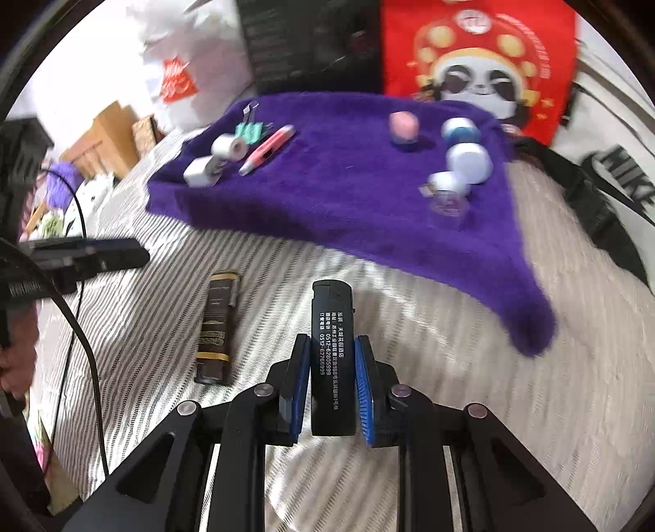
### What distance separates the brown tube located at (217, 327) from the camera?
14 cm

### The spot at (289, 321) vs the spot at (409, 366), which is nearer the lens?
the spot at (409, 366)

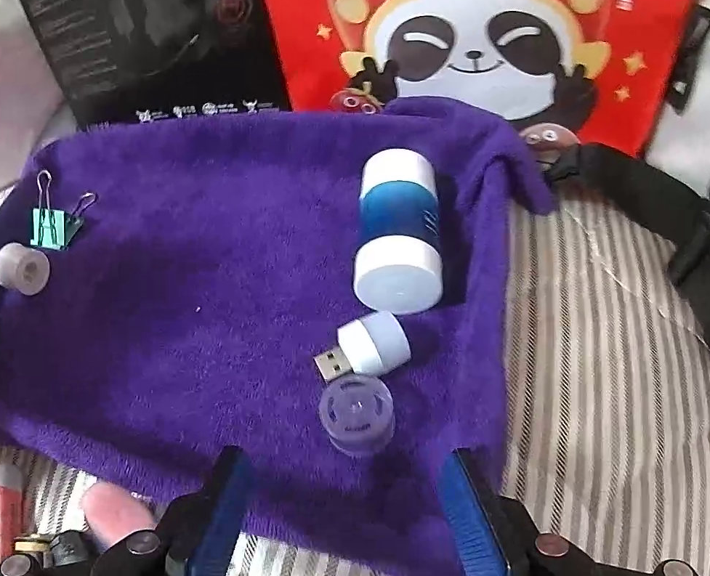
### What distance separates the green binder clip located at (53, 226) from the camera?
25 cm

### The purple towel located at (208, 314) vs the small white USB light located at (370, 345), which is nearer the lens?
the small white USB light

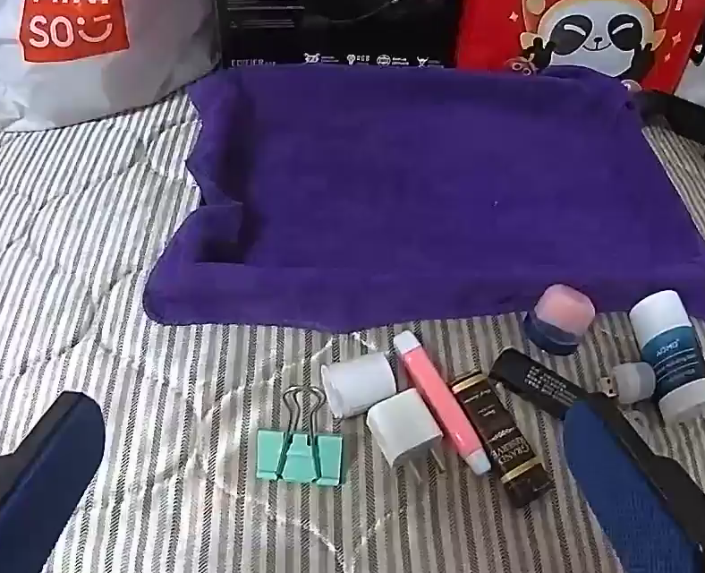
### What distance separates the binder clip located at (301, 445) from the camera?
27 cm

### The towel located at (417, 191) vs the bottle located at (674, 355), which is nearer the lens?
the bottle

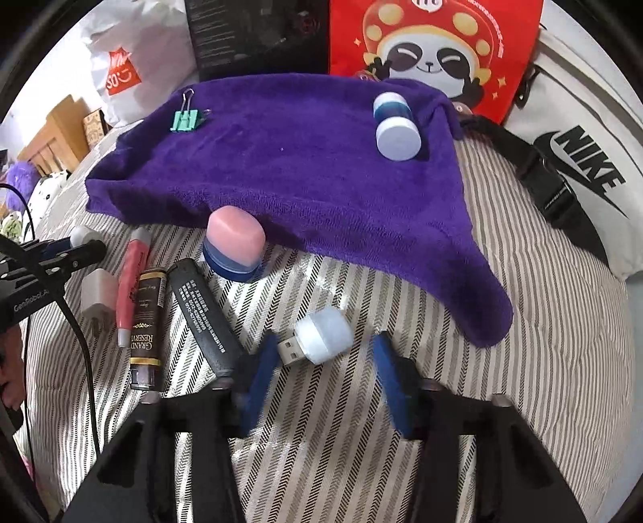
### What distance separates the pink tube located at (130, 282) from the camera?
12 cm

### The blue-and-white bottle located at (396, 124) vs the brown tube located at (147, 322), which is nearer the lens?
the brown tube

